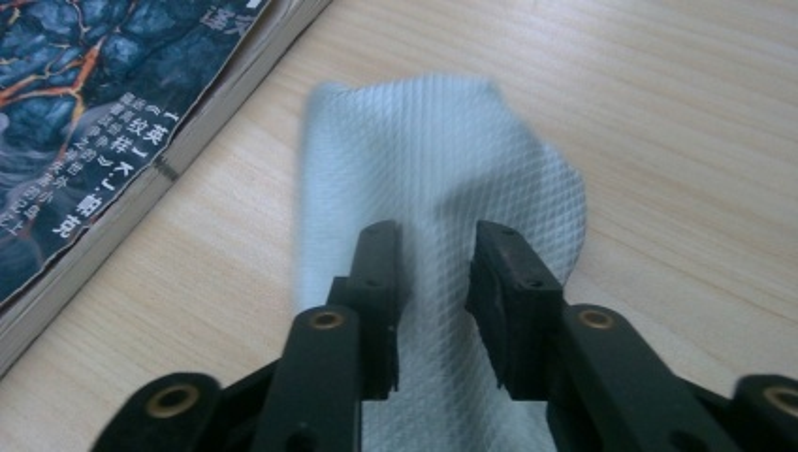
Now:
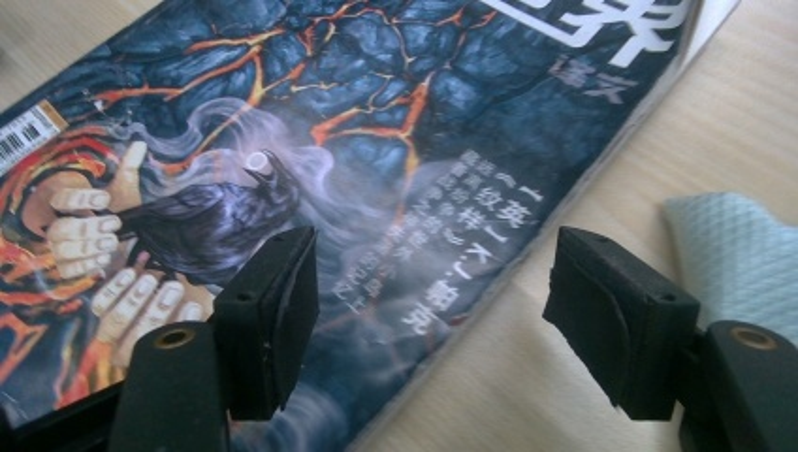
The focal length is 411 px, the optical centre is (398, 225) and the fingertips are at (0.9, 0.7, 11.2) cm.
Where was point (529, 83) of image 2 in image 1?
[183, 33]
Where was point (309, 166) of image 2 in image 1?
out of view
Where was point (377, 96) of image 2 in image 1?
[53, 64]
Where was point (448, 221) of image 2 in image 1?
[102, 150]
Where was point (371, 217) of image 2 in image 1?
[37, 159]
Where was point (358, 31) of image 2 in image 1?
[41, 12]
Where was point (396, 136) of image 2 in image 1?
[67, 93]
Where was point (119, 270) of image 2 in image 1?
out of view
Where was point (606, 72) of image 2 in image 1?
[242, 14]
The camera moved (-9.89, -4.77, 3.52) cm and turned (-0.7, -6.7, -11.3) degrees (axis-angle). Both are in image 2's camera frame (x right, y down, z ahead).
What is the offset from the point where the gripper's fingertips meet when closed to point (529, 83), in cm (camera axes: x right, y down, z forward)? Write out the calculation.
Match in image 1: (183, 33)
Lens distortion: small
Without the rotation = (183, 33) rotated by (0.7, 6.7, 11.3) degrees = (279, 4)
Disparity in x = 279 − 529 = -250 px
Pixels from centre = 279 − 398 = -119 px
Depth = (focal length × move right − pixels from centre × move ahead) ÷ disparity = (411 × (-9.89) − (-119) × 3.52) ÷ (-250) = (-4064.79 − (-418.88)) ÷ (-250) = -3645.91 ÷ (-250) = 14.6 cm
Right of the camera = (x − centre x) × depth ÷ focal length = (529 − 398) × 14.6 ÷ 411 = 4.7 cm
Down from the camera = (y − centre y) × depth ÷ focal length = (83 − 225) × 14.6 ÷ 411 = -5.0 cm
From the fingertips = (right, down, depth) − fingertips = (4.7, -5.0, 14.6) − (0.9, 0.7, 11.2) = (3.8, -5.7, 3.4) cm
Between the fingers? no
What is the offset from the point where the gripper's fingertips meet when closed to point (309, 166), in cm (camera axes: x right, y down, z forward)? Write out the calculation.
Match in image 1: out of view, so can't triangulate
Depth ≈ 13.8 cm
Right of the camera = (x − centre x) × depth ÷ focal length = (309 − 398) × 13.8 ÷ 411 = -3.0 cm
Down from the camera = (y − centre y) × depth ÷ focal length = (166 − 225) × 13.8 ÷ 411 = -2.0 cm
From the fingertips = (right, down, depth) − fingertips = (-3.0, -2.0, 13.8) − (0.9, 0.7, 11.2) = (-3.9, -2.7, 2.6) cm
Between the fingers? no
